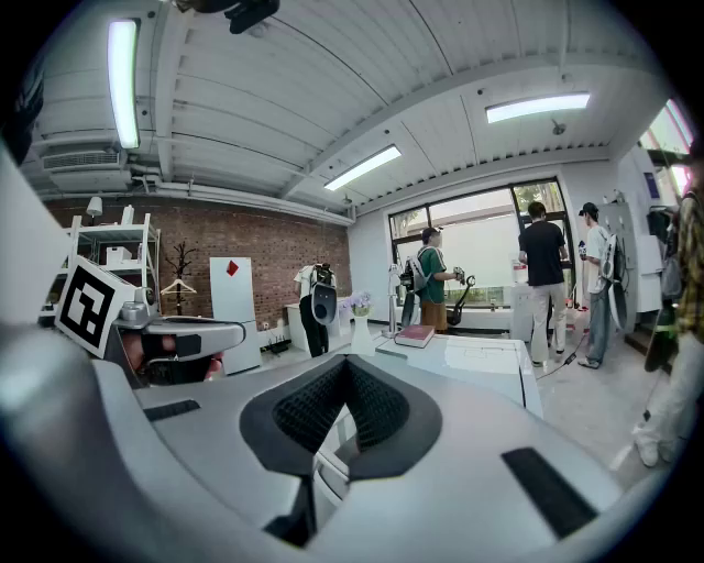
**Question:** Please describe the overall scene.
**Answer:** The photo shows a bright indoor workspace with a white corrugated ceiling, strip lights and large windows, seen through a wide-angle lens. Several people stand around the room, some wearing backpack-like equipment. A grey gripper fills the foreground, with a white surface holding a vase of flowers and a reddish book beyond it.

**Question:** Does the spot at <361, 302> or the spot at <343, 273> sit farther from the camera?
**Answer:** spot at <343, 273>

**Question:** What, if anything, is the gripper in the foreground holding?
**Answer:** The gripper does not appear to be holding anything.

**Question:** What is the depth value of the spot at <309, 315> (m)? Digits only.
**Answer:** 1.80

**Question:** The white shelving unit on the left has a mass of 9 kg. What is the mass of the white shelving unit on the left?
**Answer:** The white shelving unit has a mass of 9 kg.

**Question:** Find the depth of the spot at <219, 245>. [m] Digits only.
**Answer:** 2.19

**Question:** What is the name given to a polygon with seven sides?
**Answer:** A polygon with seven sides is called a heptagon.

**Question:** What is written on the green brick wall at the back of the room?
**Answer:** The brick wall is reddish-brown, not green.

